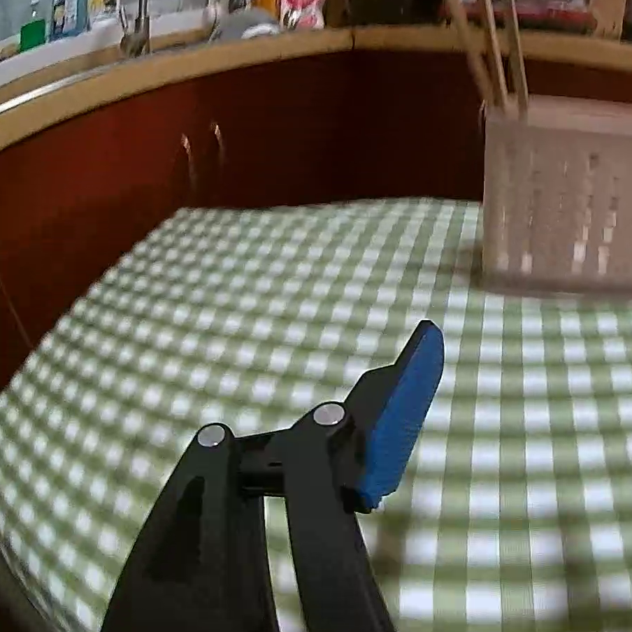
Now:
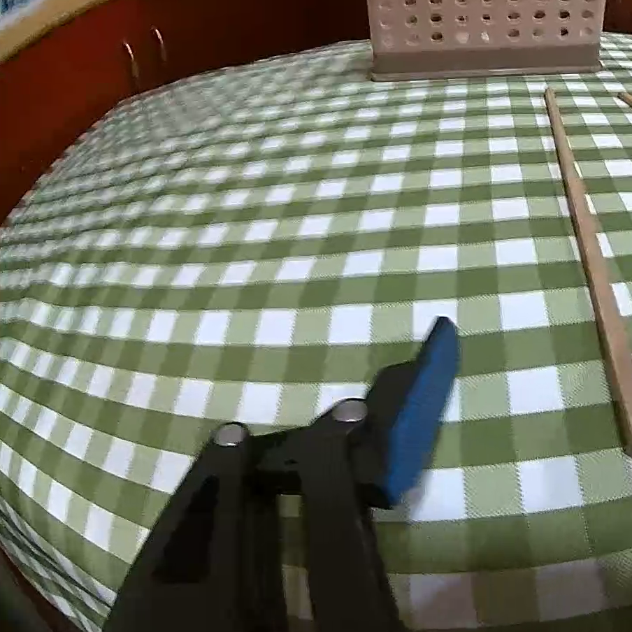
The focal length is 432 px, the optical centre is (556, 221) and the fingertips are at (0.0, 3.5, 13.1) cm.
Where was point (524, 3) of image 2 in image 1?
out of view
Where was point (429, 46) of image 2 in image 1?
[543, 272]
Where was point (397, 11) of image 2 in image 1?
[516, 232]
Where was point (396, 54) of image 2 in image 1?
[511, 275]
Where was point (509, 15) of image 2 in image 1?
[622, 252]
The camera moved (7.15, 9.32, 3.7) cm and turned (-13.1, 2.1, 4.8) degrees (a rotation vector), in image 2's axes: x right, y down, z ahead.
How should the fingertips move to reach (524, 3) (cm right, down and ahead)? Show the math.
Same point in image 1: out of view, so can't triangulate
Estimated depth ≈ 28.2 cm
Right of the camera ≈ -2.3 cm
Down from the camera ≈ -15.7 cm
From the fingertips = (right, down, depth) - fingertips = (-2.3, -15.7, 28.2) - (0.0, 3.5, 13.1) = (-2.3, -19.2, 15.1) cm
Would closing now pinch that exact spot? no
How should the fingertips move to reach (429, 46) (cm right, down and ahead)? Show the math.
Same point in image 1: (543, 272)
Lens distortion: too large to triangulate
Estimated depth ≈ 29.0 cm
Right of the camera ≈ -9.4 cm
Down from the camera ≈ -12.9 cm
From the fingertips = (right, down, depth) - fingertips = (-9.4, -12.9, 29.0) - (0.0, 3.5, 13.1) = (-9.4, -16.4, 15.9) cm
Would closing now pinch that exact spot? no
